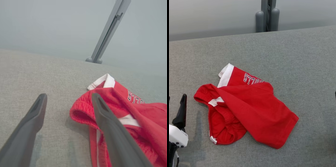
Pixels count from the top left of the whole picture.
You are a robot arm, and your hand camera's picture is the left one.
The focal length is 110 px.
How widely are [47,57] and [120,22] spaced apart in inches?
18.72

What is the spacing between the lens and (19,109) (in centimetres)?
17.5

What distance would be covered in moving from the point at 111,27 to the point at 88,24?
132mm

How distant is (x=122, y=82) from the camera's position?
357 mm

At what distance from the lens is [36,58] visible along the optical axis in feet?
1.027

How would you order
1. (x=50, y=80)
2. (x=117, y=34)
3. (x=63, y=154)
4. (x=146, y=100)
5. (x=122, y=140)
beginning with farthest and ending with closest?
1. (x=117, y=34)
2. (x=146, y=100)
3. (x=50, y=80)
4. (x=63, y=154)
5. (x=122, y=140)

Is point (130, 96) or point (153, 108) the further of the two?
point (130, 96)

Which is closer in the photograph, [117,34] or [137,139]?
[137,139]

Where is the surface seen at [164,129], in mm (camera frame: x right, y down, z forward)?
(118, 67, 171)

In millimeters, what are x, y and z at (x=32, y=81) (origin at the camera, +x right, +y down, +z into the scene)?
(-110, -5, 233)

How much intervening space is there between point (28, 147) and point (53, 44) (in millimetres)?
603

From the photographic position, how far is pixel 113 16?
1.932 feet

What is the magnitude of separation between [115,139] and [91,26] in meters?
0.615

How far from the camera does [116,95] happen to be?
0.167 m

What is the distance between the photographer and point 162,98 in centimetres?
37.2

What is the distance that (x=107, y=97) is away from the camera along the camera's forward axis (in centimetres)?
16.7

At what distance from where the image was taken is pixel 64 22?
53.9 cm
